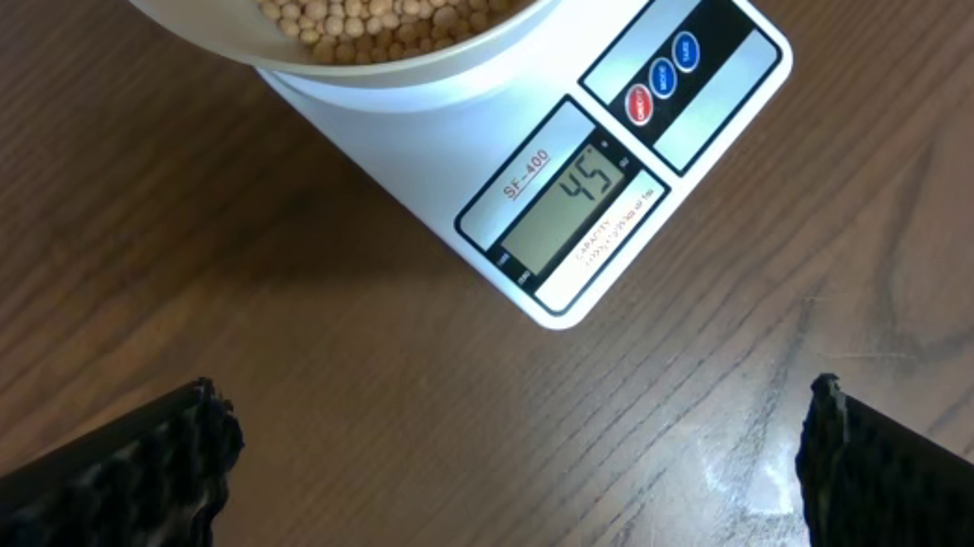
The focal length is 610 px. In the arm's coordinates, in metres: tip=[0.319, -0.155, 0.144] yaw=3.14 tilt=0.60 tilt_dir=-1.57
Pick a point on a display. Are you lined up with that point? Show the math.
Display: pixel (586, 183)
Spot straight below the gripper: (521, 347)
Offset right in the picture: about 0.024 m
Offset up in the picture: about 0.064 m
Picture right, in the arm's axes = (cos(yaw), sin(yaw)) = (cos(3.14), sin(3.14)) = (-1.000, 0.002)
Picture up, in the arm's axes = (-sin(yaw), cos(yaw)) = (-0.002, -1.000)
Move = offset right * picture right + offset up * picture up = 0.024 * (-1.000, 0.002) + 0.064 * (-0.002, -1.000) = (-0.024, -0.064) m
Goal = tip + move = (0.319, -0.155) + (-0.024, -0.064) = (0.295, -0.219) m
Length of the move = sqrt((-0.024)^2 + (-0.064)^2) = 0.068 m
Lined up (within 0.02 m)? 0.068 >= 0.02, so no
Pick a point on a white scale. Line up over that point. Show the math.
White scale: pixel (545, 172)
Spot straight below the gripper: (521, 347)
Offset right in the picture: about 0.008 m
Offset up in the picture: about 0.068 m
Picture right, in the arm's axes = (cos(yaw), sin(yaw)) = (cos(3.14), sin(3.14)) = (-1.000, 0.002)
Picture up, in the arm's axes = (-sin(yaw), cos(yaw)) = (-0.002, -1.000)
Move = offset right * picture right + offset up * picture up = 0.008 * (-1.000, 0.002) + 0.068 * (-0.002, -1.000) = (-0.008, -0.068) m
Goal = tip + move = (0.319, -0.155) + (-0.008, -0.068) = (0.311, -0.223) m
Length of the move = sqrt((-0.008)^2 + (-0.068)^2) = 0.068 m
Already lined up (within 0.02 m)? 0.068 >= 0.02, so no
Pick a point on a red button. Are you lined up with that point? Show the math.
Red button: pixel (640, 107)
Spot straight below the gripper: (521, 347)
Offset right in the picture: about 0.046 m
Offset up in the picture: about 0.095 m
Picture right, in the arm's axes = (cos(yaw), sin(yaw)) = (cos(3.14), sin(3.14)) = (-1.000, 0.002)
Picture up, in the arm's axes = (-sin(yaw), cos(yaw)) = (-0.002, -1.000)
Move = offset right * picture right + offset up * picture up = 0.046 * (-1.000, 0.002) + 0.095 * (-0.002, -1.000) = (-0.046, -0.095) m
Goal = tip + move = (0.319, -0.155) + (-0.046, -0.095) = (0.273, -0.250) m
Length of the move = sqrt((-0.046)^2 + (-0.095)^2) = 0.106 m
Lined up (within 0.02 m)? 0.106 >= 0.02, so no
